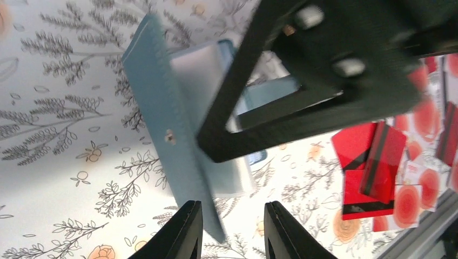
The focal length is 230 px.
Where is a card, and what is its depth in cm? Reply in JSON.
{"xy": [404, 218], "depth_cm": 28.7}
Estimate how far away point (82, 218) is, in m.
0.150
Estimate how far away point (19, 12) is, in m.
0.136
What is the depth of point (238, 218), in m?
0.196
